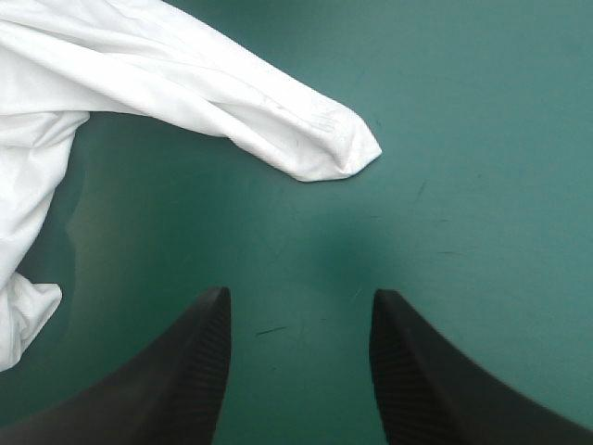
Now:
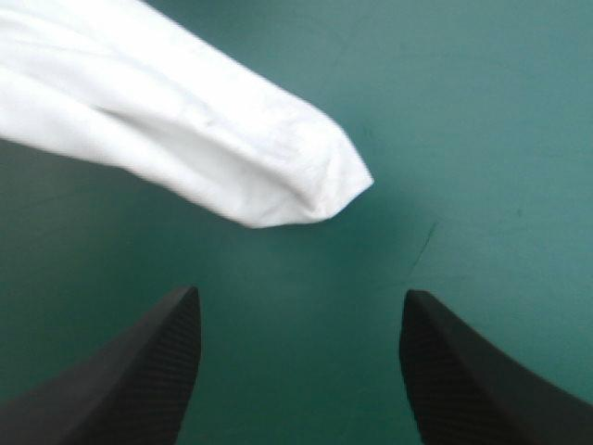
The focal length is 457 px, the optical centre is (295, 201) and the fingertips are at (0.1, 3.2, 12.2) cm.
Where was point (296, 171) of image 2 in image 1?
[333, 138]
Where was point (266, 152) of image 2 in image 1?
[314, 126]
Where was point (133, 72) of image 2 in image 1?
[233, 78]
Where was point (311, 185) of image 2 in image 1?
[342, 150]
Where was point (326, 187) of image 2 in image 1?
[351, 154]
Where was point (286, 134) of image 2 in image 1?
[326, 119]
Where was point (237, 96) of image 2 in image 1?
[296, 96]
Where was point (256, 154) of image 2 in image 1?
[307, 127]
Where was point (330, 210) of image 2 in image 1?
[354, 169]
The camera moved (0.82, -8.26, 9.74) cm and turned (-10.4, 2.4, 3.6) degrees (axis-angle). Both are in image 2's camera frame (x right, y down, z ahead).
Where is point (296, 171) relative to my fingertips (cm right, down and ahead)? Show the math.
In image 1: (333, 138)
Lens distortion: small
With the camera's turn undone = (333, 138) rotated by (10.4, -2.4, -3.6) degrees = (308, 49)
Parallax in y = 49 − 171 = -122 px
Pixels from centre = 49 − 201 = -152 px
Depth = (focal length × move down − pixels from centre × move ahead) / parallax = (457 × (-8.26) − (-152) × 9.74) / (-122) = (-3774.82 − (-1480.48)) / (-122) = -2294.34 / (-122) = 18.8 cm
Right of the camera = (x − centre x) × depth / focal length = (296 − 295) × 18.8 / 457 = 0.0 cm
Down from the camera = (y − centre y) × depth / focal length = (171 − 201) × 18.8 / 457 = -1.2 cm
Offset = (right, down, depth) − fingertips = (0.0, -1.2, 18.8) − (0.1, 3.2, 12.2) = (-0.1, -4.4, 6.6) cm
Between the fingers? no
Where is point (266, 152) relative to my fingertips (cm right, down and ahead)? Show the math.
In image 1: (314, 126)
Lens distortion: small
With the camera's turn undone = (314, 126) rotated by (10.4, -2.4, -3.6) degrees = (288, 37)
Parallax in y = 37 − 152 = -115 px
Pixels from centre = 37 − 201 = -164 px
Depth = (focal length × move down − pixels from centre × move ahead) / parallax = (457 × (-8.26) − (-164) × 9.74) / (-115) = (-3774.82 − (-1597.36)) / (-115) = -2177.46 / (-115) = 18.9 cm
Right of the camera = (x − centre x) × depth / focal length = (266 − 295) × 18.9 / 457 = -1.2 cm
Down from the camera = (y − centre y) × depth / focal length = (152 − 201) × 18.9 / 457 = -2.0 cm
Offset = (right, down, depth) − fingertips = (-1.2, -2.0, 18.9) − (0.1, 3.2, 12.2) = (-1.3, -5.2, 6.7) cm
Between the fingers? no
